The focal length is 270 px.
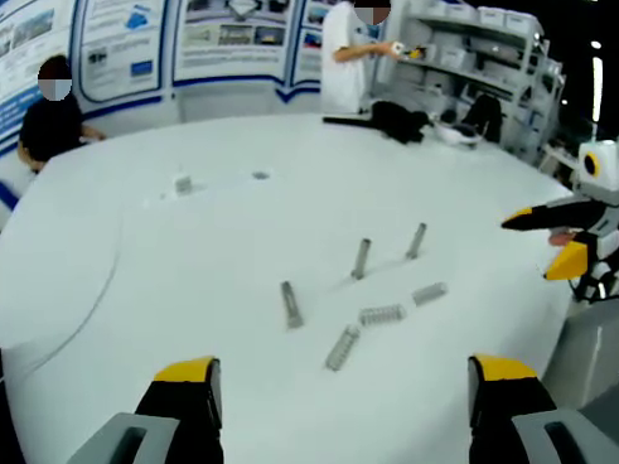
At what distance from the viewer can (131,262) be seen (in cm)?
31.1

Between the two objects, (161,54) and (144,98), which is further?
(144,98)

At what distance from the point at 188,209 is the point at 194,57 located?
6.002ft

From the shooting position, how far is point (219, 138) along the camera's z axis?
0.75 meters

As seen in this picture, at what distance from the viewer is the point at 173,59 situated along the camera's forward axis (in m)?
1.48

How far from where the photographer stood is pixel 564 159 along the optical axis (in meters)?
3.07

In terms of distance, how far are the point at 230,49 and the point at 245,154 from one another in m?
1.65

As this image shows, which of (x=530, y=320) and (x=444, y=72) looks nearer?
(x=530, y=320)

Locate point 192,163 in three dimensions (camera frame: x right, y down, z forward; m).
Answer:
(-0.282, -0.162, 0.582)

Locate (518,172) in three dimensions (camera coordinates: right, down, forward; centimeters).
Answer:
(99.6, -29.9, 97.6)

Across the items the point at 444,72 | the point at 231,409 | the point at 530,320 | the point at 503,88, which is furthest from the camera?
the point at 444,72

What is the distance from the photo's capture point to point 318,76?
85.11 inches

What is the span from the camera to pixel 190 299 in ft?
0.92

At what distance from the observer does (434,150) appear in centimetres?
92.0

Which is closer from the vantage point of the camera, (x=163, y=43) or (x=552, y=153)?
(x=163, y=43)

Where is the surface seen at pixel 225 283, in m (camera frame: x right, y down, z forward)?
(-0.103, 0.061, 0.308)

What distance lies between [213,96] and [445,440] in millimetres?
1149

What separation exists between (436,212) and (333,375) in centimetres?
40.9

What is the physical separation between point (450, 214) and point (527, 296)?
0.24 metres

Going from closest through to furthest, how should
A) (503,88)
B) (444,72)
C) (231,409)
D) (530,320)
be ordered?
1. (231,409)
2. (530,320)
3. (503,88)
4. (444,72)

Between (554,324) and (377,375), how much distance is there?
31.5cm

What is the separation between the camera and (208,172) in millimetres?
548

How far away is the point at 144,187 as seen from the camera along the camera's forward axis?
18.69 inches
